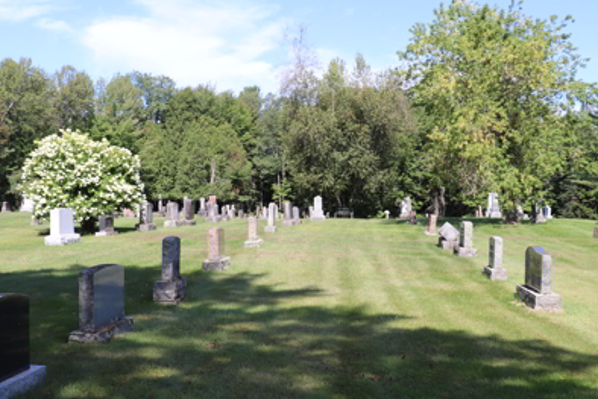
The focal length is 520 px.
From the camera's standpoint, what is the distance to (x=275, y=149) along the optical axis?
2602 inches

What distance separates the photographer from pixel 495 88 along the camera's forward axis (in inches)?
1194

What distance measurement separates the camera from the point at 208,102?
78.9 m

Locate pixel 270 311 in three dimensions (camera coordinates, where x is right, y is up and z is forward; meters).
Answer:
(-0.60, -2.49, 11.70)

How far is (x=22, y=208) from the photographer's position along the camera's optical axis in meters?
60.2

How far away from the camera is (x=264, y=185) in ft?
240

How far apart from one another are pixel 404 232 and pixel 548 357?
21.3m

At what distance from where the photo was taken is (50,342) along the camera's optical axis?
30.3 feet

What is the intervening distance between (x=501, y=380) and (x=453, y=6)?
101 feet

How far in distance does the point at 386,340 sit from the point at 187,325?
389cm

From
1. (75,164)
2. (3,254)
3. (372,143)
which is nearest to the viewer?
(3,254)

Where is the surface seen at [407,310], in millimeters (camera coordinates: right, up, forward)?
(2523, -2567, 11901)

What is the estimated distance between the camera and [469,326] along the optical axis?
10449 millimetres

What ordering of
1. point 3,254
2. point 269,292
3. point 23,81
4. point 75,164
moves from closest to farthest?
point 269,292, point 3,254, point 75,164, point 23,81

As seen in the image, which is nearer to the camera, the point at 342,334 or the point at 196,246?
the point at 342,334

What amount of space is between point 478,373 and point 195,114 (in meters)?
72.4

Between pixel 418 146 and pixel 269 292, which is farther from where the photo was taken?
pixel 418 146

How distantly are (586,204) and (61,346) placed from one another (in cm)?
5724

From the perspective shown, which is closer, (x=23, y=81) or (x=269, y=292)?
(x=269, y=292)

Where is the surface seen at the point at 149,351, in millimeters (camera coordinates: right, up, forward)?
(-2420, -2486, 8882)

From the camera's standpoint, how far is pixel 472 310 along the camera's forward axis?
1190 cm

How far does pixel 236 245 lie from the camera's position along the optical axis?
2277cm

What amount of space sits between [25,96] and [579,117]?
54.3 meters
